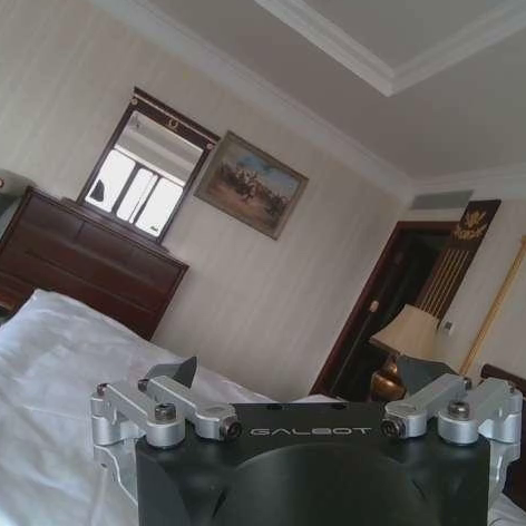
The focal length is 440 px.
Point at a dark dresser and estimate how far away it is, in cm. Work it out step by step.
Pixel: (57, 246)
Endpoints: (7, 230), (165, 309)
Size in pixels = √((165 - 7)² + (309 - 230)²) = 177 px
Actual size ≈ 111.8 cm
Distance from the camera = focal length · actual size / size in pixels = 440 · 111.8 / 177 = 277.9 cm
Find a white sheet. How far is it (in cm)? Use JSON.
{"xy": [2, 426], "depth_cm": 71.9}
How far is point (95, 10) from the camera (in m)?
3.198
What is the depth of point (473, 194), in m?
3.253
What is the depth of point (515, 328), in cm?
237.7
